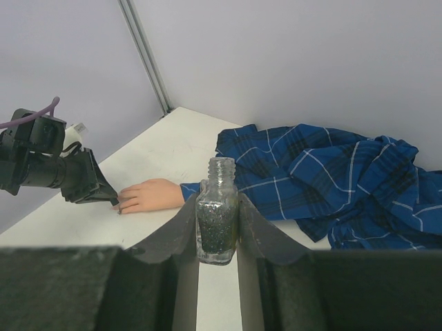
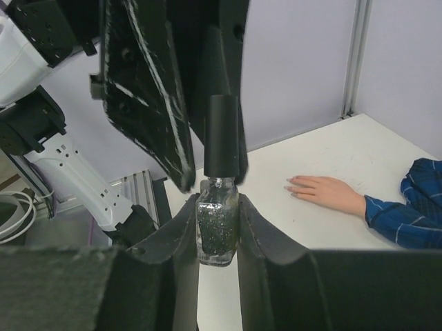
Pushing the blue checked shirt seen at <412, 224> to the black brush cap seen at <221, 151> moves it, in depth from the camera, closer
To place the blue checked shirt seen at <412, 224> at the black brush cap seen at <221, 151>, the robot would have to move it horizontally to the left in the image.
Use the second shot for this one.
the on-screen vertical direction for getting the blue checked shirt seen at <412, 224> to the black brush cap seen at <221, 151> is up
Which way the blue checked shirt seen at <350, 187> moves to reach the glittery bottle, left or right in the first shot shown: left.
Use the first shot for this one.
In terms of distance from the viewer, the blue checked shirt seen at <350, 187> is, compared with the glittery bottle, farther.
